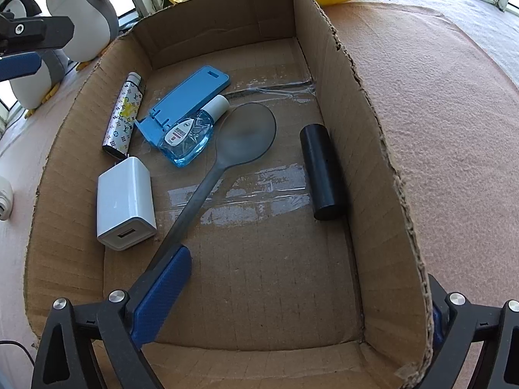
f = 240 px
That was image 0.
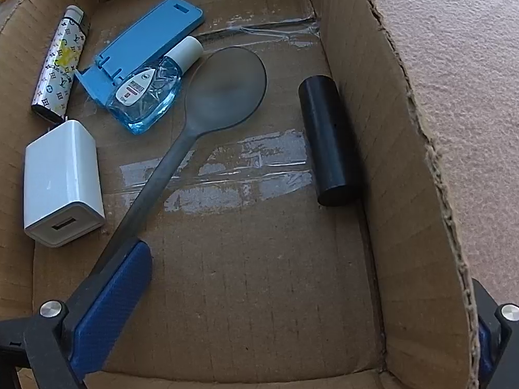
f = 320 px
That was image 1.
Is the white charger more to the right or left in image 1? left
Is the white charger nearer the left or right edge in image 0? left
